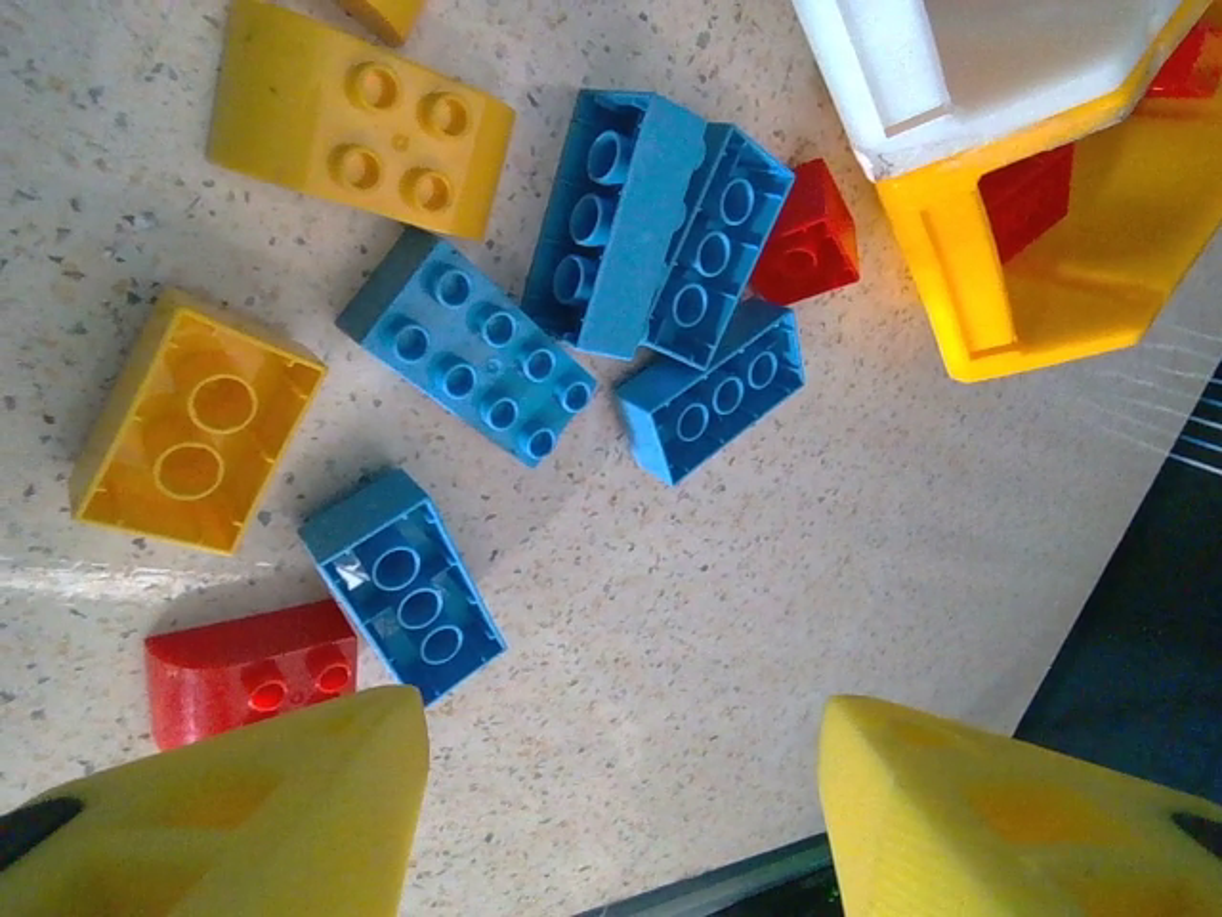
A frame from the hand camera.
Estimate depth: the yellow brick at pixel <210, 400>.
Answer:
15.4 cm.
Grasp planning: width of the blue brick at pixel <379, 545>?
Answer:
3.2 cm.
how big is the yellow brick at pixel <210, 400> lengthwise
Answer:
4.9 cm.
